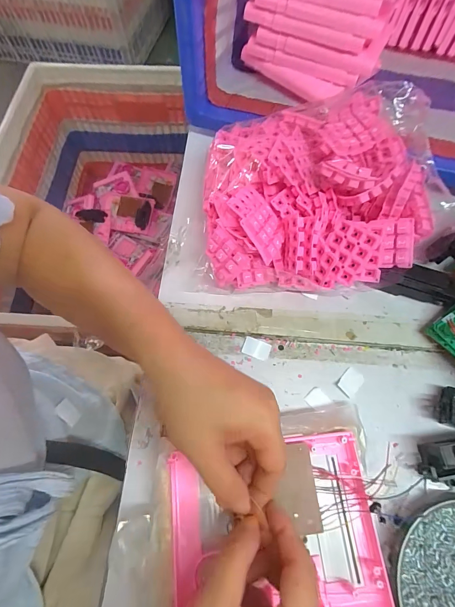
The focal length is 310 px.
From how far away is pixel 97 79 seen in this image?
38.76 inches

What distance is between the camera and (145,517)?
26.9cm

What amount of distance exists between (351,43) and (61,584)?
2.255 feet

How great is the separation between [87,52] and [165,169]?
847 millimetres

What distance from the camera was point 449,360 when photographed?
0.344 meters

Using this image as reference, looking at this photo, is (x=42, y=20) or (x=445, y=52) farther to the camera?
(x=42, y=20)

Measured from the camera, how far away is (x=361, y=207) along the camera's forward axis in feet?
1.174

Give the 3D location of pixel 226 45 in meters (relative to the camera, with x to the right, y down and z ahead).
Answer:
(-0.001, -0.371, 0.449)

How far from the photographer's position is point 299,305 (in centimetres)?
36.2

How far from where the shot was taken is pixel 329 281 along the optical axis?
1.132ft

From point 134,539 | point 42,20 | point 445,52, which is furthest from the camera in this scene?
point 42,20

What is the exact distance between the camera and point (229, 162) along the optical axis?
36.2 centimetres

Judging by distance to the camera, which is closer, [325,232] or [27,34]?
[325,232]

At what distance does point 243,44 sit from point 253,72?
36 mm

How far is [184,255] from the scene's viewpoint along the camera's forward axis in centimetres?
38.6

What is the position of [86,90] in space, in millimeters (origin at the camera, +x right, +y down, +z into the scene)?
(-455, -685, 1008)

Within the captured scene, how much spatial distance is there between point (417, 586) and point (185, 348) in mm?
281

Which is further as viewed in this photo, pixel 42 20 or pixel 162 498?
pixel 42 20

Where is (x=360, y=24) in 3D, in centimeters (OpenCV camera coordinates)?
(16.0, -33.5, 37.6)

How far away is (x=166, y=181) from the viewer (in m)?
1.199

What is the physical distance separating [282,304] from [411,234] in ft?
0.491

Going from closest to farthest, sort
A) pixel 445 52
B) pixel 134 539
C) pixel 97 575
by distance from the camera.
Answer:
pixel 134 539, pixel 97 575, pixel 445 52

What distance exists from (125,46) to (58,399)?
5.614 feet
